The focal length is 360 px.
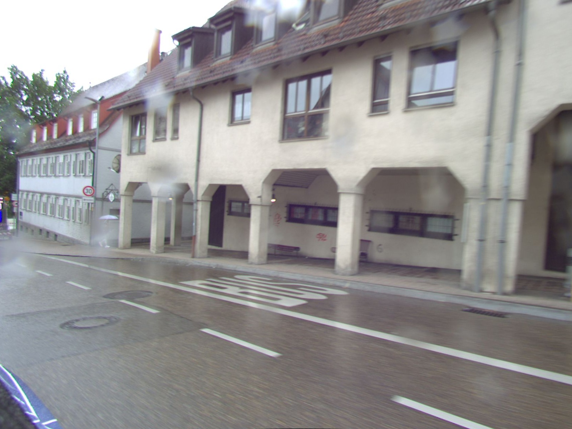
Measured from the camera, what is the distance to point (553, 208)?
8.83 metres

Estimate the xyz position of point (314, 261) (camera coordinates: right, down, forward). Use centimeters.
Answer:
(106, 171, 1332)

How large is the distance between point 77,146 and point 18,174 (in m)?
16.7

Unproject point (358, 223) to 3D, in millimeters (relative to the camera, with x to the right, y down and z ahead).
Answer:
(2008, 253, 9713)

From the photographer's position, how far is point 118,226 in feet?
73.6

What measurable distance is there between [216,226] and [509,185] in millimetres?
14062

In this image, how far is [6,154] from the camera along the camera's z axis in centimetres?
3785

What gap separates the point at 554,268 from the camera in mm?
8782

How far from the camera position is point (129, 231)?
1930 cm

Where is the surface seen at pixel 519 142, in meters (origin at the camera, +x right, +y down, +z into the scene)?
(4.66, -1.40, 6.89)

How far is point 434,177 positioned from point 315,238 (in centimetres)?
513

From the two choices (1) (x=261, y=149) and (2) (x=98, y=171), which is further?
(2) (x=98, y=171)

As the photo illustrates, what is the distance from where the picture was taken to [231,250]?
17.7m

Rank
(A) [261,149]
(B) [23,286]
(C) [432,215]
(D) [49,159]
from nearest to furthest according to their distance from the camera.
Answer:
1. (B) [23,286]
2. (C) [432,215]
3. (A) [261,149]
4. (D) [49,159]

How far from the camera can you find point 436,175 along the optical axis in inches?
430

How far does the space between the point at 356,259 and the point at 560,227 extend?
5.18 meters

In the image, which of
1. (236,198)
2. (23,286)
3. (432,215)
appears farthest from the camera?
(236,198)

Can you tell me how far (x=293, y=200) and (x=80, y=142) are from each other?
1573 centimetres

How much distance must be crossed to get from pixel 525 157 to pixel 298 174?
25.5 feet

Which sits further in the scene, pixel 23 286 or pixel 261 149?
pixel 261 149

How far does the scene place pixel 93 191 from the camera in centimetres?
2091

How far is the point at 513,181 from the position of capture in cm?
697

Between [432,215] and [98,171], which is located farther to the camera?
[98,171]
